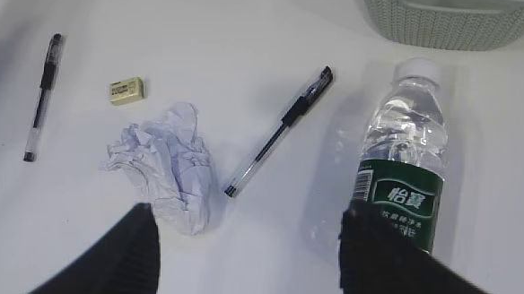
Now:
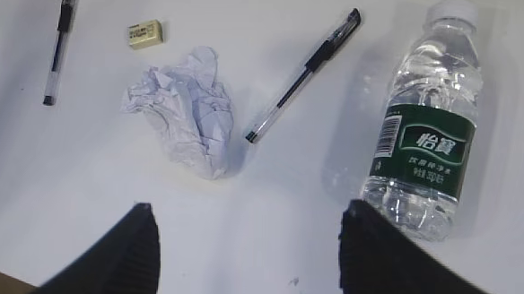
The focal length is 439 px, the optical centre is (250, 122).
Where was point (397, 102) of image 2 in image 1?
[369, 157]
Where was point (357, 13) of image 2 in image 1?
[329, 71]
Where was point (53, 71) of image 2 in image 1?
[34, 127]
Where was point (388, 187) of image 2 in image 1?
hidden
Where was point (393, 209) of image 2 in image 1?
hidden
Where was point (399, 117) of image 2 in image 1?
[371, 172]
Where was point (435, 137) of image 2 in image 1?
[405, 191]
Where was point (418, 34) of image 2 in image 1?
[387, 90]
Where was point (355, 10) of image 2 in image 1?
[327, 68]
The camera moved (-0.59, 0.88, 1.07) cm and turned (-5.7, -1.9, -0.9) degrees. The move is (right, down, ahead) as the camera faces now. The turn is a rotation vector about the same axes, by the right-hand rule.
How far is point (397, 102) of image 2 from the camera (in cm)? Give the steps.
Same point in image 1: (369, 157)
Lens distortion: small
Without the rotation = (369, 157) rotated by (5.7, 1.9, 0.9) degrees = (384, 115)
Shift in x = 384 − 397 = -13 px
Pixels from centre = 384 − 250 = 134 px
Depth = (focal length × move right − pixels from centre × move ahead) ÷ shift = (439 × (-0.59) − 134 × 1.07) ÷ (-13) = (-259.01 − 143.38) ÷ (-13) = -402.39 ÷ (-13) = 31.0 cm
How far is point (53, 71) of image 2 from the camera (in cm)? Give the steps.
Same point in image 1: (34, 127)
Lens distortion: small
Without the rotation = (34, 127) rotated by (5.7, 1.9, 0.9) degrees = (51, 80)
Shift in y = 80 − 71 = 9 px, too small to triangulate
Depth ≈ 46.7 cm
